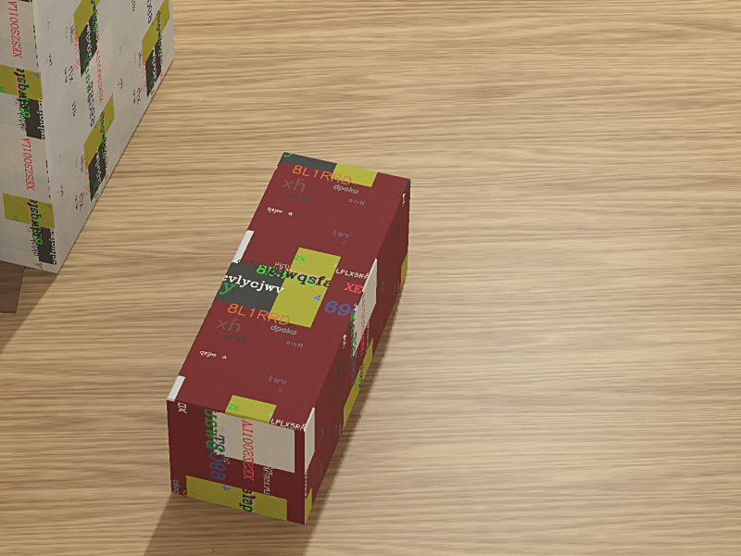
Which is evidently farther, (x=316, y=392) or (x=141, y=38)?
(x=141, y=38)

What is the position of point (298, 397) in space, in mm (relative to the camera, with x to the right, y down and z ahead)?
(-36, 60, 1338)

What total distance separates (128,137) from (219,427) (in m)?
0.29

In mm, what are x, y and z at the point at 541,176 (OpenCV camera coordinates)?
(100, -59, 1563)

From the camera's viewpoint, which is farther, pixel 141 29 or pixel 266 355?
pixel 141 29

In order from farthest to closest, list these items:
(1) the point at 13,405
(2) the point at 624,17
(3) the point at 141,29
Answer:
1. (2) the point at 624,17
2. (3) the point at 141,29
3. (1) the point at 13,405

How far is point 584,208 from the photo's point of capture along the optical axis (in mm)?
1545

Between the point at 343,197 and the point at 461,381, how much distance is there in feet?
0.39

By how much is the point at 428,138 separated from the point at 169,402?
1.042 ft

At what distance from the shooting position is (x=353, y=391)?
1425 mm

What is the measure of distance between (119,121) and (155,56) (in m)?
0.06

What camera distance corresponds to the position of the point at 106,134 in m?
1.53

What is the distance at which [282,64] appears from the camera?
163.0cm

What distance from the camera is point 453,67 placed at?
1.63 metres

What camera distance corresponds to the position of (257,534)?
1.37 m

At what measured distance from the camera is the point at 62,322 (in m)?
1.47

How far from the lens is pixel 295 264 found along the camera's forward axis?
1.40 metres
